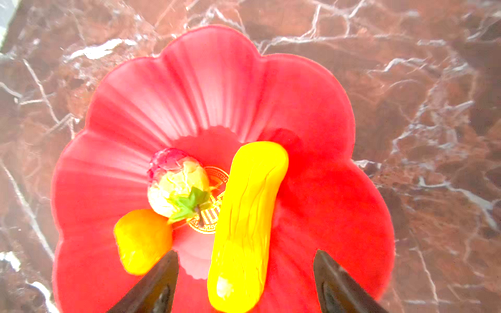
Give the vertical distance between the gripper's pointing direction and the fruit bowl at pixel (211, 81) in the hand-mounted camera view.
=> On the wrist cam picture, the fruit bowl at pixel (211, 81) is away from where the fingers aim, vertically, by 7.3 cm up.
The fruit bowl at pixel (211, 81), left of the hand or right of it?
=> To bring the tool in line with the fruit bowl at pixel (211, 81), nudge it left.
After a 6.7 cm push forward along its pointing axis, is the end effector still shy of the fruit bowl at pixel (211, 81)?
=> Yep
